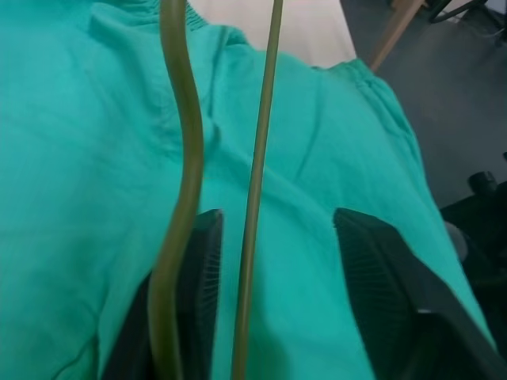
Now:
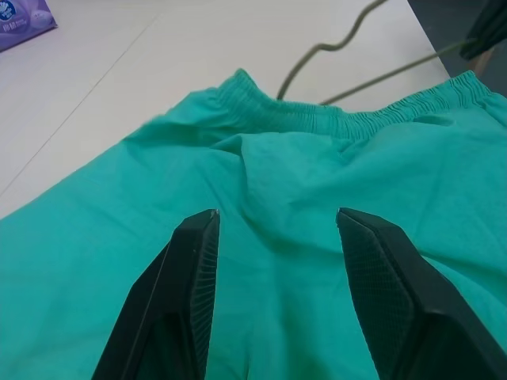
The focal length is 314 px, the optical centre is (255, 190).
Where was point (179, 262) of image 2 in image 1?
on the gripper
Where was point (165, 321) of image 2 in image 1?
on the gripper
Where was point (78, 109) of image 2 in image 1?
out of view
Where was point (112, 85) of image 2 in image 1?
out of view
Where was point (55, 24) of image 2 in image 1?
out of view
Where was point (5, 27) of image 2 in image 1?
out of view
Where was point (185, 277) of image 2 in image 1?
on the gripper
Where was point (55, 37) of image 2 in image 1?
out of view
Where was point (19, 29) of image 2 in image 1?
out of view
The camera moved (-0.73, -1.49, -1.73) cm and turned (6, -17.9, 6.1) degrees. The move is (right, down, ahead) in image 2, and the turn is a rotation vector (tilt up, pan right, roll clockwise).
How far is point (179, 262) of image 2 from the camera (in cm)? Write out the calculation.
Match in image 1: it moves with the camera, so can't triangulate
Depth ≈ 7.0 cm
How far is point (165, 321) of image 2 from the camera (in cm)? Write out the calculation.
Match in image 1: it moves with the camera, so can't triangulate
Depth ≈ 6.0 cm
